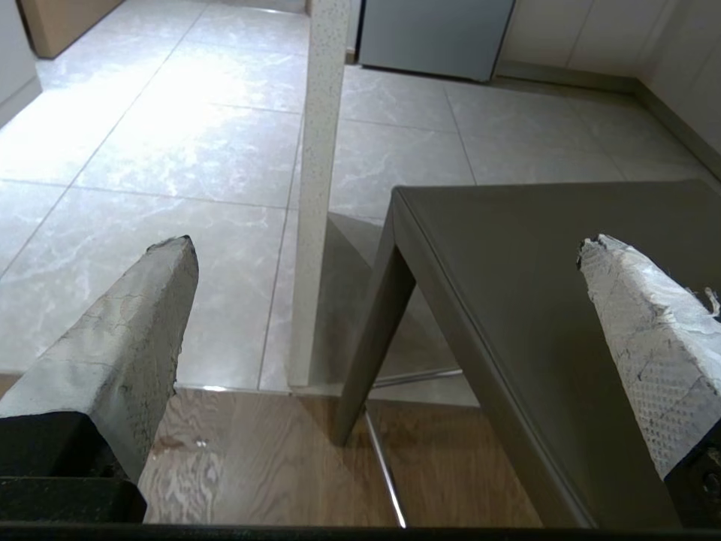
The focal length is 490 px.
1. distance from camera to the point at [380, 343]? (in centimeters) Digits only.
65.0
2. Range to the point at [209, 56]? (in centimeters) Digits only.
202.7
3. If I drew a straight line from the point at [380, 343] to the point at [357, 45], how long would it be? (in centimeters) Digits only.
180.4
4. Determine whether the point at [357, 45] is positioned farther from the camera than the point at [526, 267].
Yep
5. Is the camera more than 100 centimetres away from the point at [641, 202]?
Nope
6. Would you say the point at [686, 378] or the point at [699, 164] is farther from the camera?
point at [699, 164]
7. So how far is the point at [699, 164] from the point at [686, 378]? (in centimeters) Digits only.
223.1
